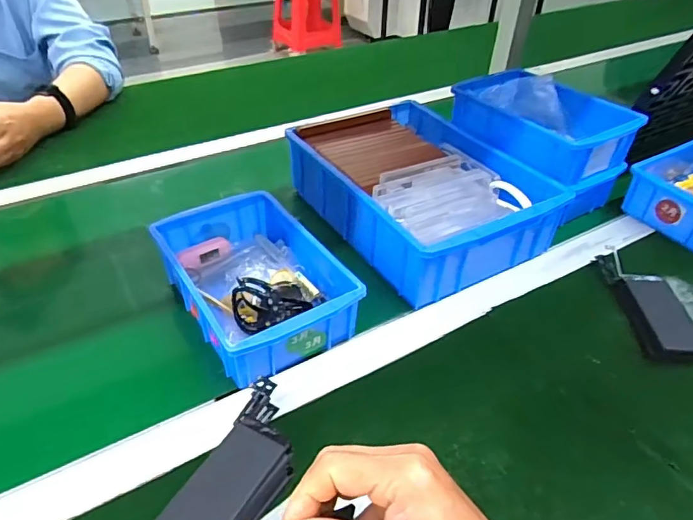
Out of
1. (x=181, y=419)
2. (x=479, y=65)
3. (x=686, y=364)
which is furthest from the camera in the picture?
(x=479, y=65)

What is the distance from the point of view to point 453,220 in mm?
515

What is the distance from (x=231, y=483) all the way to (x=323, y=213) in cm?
36.3

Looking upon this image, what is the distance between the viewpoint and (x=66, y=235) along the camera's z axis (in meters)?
0.603

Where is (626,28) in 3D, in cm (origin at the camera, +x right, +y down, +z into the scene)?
(74.3, -61.2, 138.4)

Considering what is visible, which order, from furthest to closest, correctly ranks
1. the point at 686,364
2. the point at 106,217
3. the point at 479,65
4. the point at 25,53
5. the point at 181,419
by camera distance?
the point at 479,65, the point at 25,53, the point at 106,217, the point at 686,364, the point at 181,419

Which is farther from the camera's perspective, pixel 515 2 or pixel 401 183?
pixel 515 2

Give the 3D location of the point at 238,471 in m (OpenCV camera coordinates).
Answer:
(-0.073, 0.143, 0.342)

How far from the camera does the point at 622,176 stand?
25.69 inches

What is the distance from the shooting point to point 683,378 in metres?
0.455

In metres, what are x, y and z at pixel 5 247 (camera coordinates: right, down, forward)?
(-0.390, -0.014, 0.580)

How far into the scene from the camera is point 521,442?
394 mm

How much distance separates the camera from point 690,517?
0.364m

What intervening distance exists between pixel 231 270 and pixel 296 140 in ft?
0.608

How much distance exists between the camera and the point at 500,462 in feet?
1.254

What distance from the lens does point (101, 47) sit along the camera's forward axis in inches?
34.70

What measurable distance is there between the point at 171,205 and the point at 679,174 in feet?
2.284

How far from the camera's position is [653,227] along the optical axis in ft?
2.110

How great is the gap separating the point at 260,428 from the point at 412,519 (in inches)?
6.52

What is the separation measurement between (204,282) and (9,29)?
2.202 feet

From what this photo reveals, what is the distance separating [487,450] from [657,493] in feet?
0.402

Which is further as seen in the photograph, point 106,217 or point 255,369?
point 106,217
